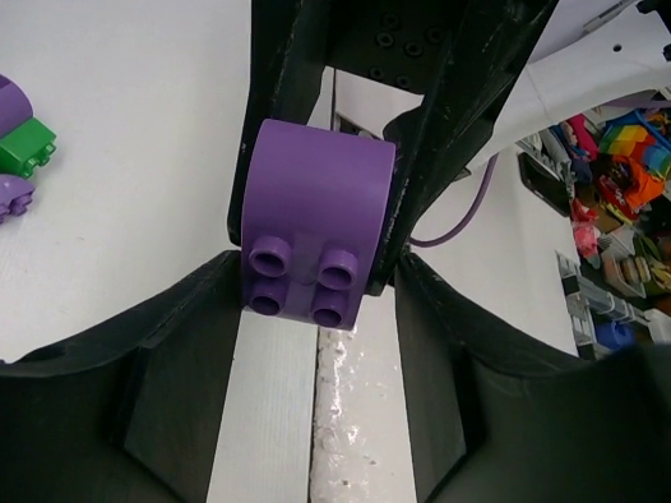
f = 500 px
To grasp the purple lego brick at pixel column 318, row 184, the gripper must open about 3.2 cm.
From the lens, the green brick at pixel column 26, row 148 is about 31.3 cm away.
